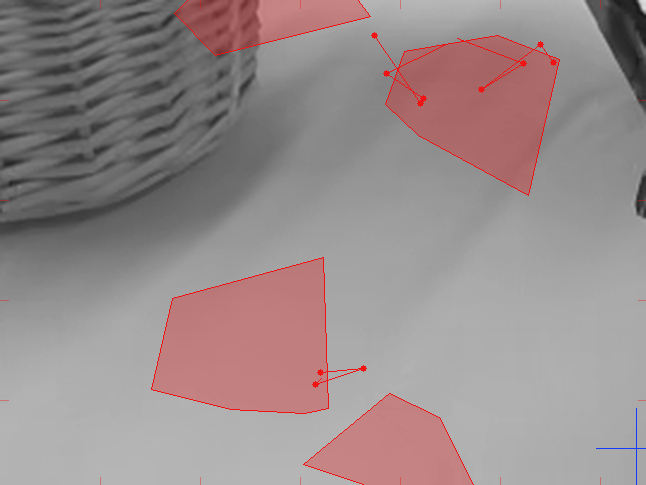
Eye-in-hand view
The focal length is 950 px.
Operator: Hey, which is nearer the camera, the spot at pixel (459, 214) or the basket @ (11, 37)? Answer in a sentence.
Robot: Of the spot at pixel (459, 214) and the basket @ (11, 37), the lower depth value goes to the basket @ (11, 37).
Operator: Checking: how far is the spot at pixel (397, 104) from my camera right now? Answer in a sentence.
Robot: Looking through the camera, the spot at pixel (397, 104) is about 43.1 centimeters away.
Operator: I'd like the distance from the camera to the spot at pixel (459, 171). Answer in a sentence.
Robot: Looking through the camera, the spot at pixel (459, 171) is about 39.3 centimeters away.
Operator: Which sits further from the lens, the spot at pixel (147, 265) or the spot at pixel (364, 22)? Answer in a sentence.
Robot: Between the spot at pixel (364, 22) and the spot at pixel (147, 265), the more distant from the lens is the spot at pixel (364, 22).
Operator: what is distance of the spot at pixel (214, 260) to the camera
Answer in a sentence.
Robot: By my estimate, the spot at pixel (214, 260) is 33.8 centimeters from the camera.
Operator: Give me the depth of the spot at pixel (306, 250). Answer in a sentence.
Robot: From the lens, the spot at pixel (306, 250) is about 34.6 centimeters away.
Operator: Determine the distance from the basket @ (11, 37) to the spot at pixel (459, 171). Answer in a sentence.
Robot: The distance separating the basket @ (11, 37) and the spot at pixel (459, 171) is roughly 19.0 centimeters.
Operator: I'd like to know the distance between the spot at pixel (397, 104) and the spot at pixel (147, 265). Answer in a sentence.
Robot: The direct distance between the spot at pixel (397, 104) and the spot at pixel (147, 265) works out to 15.4 centimeters.
